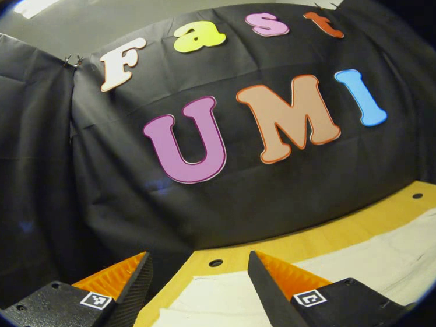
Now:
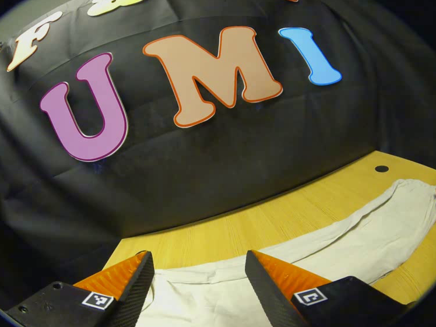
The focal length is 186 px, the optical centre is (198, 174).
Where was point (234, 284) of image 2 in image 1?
hidden
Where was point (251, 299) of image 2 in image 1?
hidden
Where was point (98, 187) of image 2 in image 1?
[190, 210]
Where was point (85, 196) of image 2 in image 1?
[178, 214]
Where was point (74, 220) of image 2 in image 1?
[163, 231]
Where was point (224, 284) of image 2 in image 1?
hidden
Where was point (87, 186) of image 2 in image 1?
[181, 208]
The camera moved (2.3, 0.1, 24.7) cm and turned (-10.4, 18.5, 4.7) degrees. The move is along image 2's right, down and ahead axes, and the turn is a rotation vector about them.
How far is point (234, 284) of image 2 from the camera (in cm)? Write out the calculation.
Match in image 1: hidden, so can't triangulate
Depth ≈ 27.5 cm
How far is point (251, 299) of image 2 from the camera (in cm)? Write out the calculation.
Match in image 1: hidden, so can't triangulate
Depth ≈ 23.3 cm
